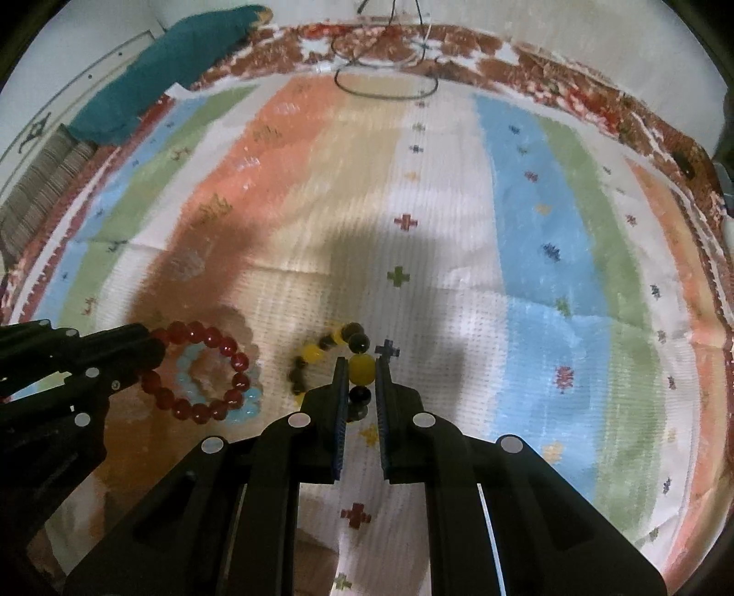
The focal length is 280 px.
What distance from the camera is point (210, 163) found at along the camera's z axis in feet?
0.916

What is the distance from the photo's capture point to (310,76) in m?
0.381

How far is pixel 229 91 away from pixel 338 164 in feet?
1.242

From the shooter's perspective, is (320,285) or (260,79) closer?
(320,285)

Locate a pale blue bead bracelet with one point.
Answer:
(250,396)

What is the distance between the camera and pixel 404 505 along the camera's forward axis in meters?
0.141

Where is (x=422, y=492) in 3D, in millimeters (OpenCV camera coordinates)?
(35, 120, 144)

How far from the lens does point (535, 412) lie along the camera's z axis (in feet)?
0.528

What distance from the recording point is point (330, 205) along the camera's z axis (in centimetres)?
24.3

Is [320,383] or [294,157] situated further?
[294,157]

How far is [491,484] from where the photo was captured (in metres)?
0.060

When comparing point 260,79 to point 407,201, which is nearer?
point 407,201

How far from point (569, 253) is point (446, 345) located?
163mm

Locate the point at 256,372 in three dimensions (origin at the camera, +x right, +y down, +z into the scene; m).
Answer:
(-0.076, 0.050, 0.181)

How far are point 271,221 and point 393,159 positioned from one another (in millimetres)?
141

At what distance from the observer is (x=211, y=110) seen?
1.176 feet

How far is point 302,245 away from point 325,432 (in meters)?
0.175

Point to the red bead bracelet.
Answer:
(202, 371)

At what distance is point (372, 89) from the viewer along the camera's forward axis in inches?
13.72
